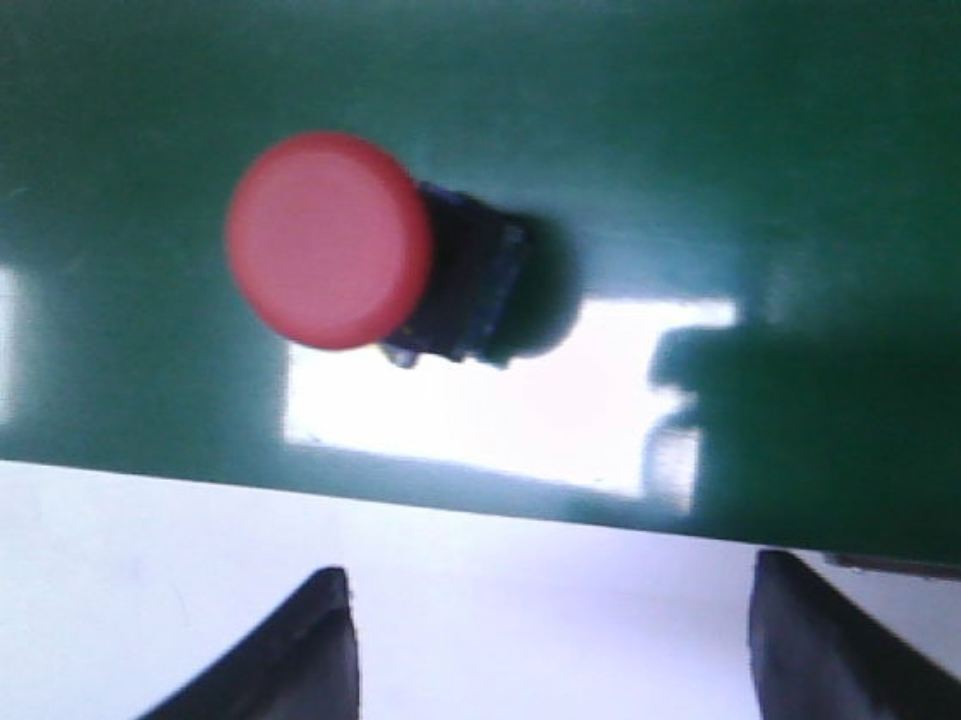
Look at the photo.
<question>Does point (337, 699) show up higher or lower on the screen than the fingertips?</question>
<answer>lower</answer>
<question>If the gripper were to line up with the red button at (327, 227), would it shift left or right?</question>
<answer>left</answer>
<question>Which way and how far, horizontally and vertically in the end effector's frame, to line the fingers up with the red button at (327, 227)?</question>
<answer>left 4.3 cm / up 4.5 cm</answer>
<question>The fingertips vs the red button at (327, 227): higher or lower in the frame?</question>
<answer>lower</answer>
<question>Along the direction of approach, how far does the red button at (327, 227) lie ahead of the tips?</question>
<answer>5.6 cm</answer>
